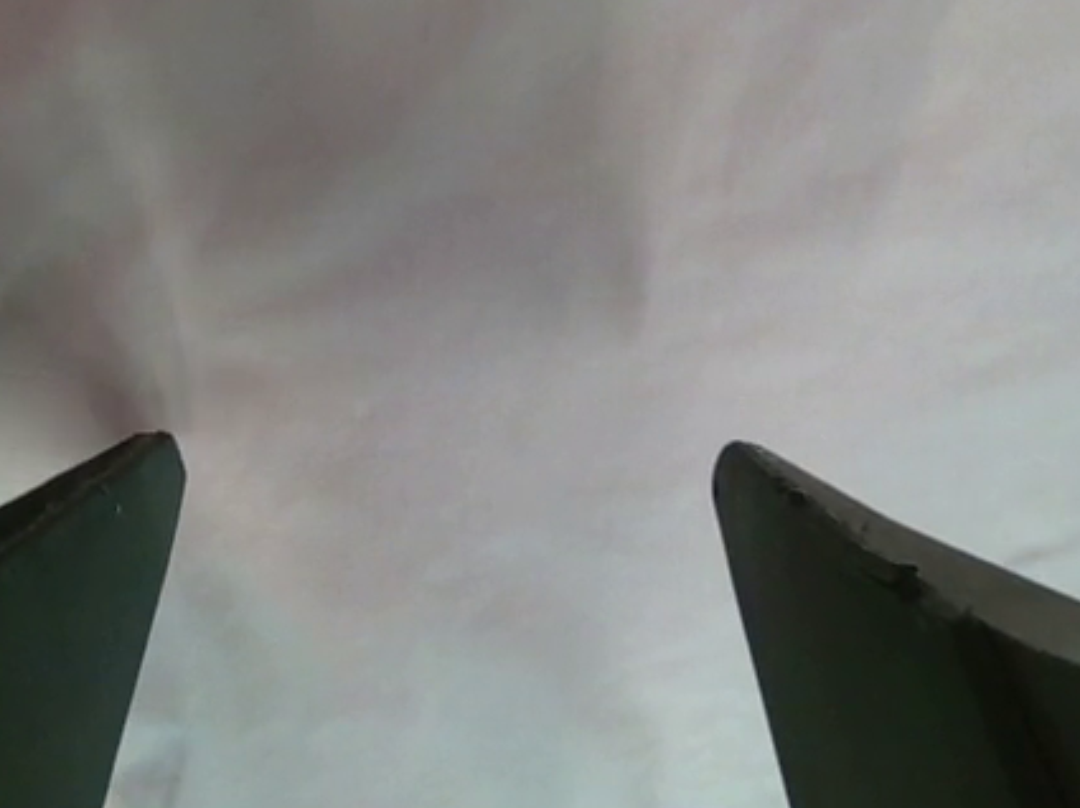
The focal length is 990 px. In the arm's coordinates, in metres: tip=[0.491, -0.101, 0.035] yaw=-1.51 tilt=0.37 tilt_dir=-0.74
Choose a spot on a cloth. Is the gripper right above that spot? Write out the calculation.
Cloth: at (463, 115)
Where the gripper would land: (413, 373)
Offset right in the image ≈ 0.008 m
Offset up in the image ≈ 0.046 m
Image right, in the arm's axes = (cos(yaw), sin(yaw)) = (cos(-1.51), sin(-1.51)) = (0.061, -0.998)
Image up, in the arm's axes = (-sin(yaw), cos(yaw)) = (0.998, 0.061)
Move = offset right × image right + offset up × image up = 0.008 × (0.061, -0.998) + 0.046 × (0.998, 0.061) = (0.046, -0.005) m
New position = tip + move = (0.491, -0.101) + (0.046, -0.005) = (0.537, -0.106) m
Distance to move = √(0.046² + (-0.005)²) = 0.046 m
Lined up (within 0.02 m)? 0.046 ≥ 0.02, so no
